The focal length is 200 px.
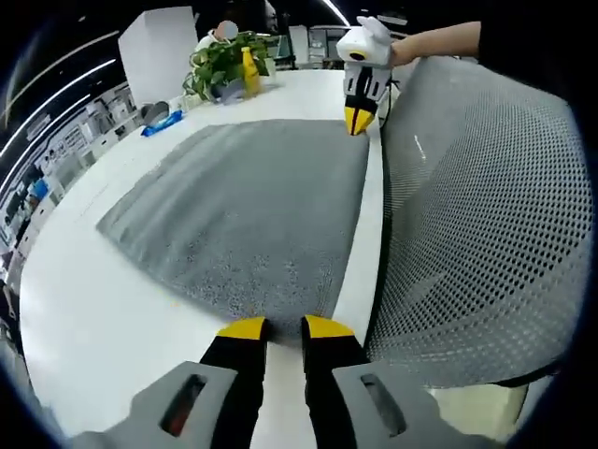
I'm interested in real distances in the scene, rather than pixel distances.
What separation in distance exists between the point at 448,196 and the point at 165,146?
55.1 cm

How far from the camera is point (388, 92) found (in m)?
0.227

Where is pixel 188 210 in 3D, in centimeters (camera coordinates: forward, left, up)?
(20.9, 12.1, 1.9)

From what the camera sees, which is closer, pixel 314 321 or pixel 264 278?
pixel 314 321

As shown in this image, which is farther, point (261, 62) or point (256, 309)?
point (261, 62)

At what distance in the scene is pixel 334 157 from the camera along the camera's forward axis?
253 mm

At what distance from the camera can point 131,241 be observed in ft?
0.621

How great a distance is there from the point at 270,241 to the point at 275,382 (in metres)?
0.114

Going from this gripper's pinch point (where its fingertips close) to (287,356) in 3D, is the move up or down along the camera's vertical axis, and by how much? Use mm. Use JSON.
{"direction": "down", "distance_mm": 35}

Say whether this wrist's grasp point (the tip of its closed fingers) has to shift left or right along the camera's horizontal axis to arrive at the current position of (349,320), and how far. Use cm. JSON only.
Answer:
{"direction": "right", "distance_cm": 4.3}

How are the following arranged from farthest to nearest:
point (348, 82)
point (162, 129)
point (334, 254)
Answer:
point (162, 129), point (348, 82), point (334, 254)

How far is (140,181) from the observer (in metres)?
0.292

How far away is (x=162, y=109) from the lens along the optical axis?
19.59 inches

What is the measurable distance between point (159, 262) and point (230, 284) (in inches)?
3.45

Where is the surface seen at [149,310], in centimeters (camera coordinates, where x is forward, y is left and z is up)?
(13.4, 12.9, -7.5)

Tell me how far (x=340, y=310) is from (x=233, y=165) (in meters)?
0.231

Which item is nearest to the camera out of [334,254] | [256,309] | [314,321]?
[314,321]

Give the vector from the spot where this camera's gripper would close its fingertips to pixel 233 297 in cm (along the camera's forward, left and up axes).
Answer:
(1.6, 4.2, -0.4)

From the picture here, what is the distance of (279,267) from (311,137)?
231 millimetres

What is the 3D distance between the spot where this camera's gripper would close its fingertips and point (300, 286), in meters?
0.022

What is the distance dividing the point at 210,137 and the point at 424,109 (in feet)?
1.283

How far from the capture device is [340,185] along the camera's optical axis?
0.701 ft

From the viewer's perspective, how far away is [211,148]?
1.048 ft

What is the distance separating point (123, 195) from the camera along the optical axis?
27.1 cm

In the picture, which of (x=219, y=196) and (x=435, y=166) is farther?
(x=219, y=196)

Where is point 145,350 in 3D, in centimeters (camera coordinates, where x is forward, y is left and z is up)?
(10.8, 12.5, -10.5)

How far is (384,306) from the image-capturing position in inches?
5.02
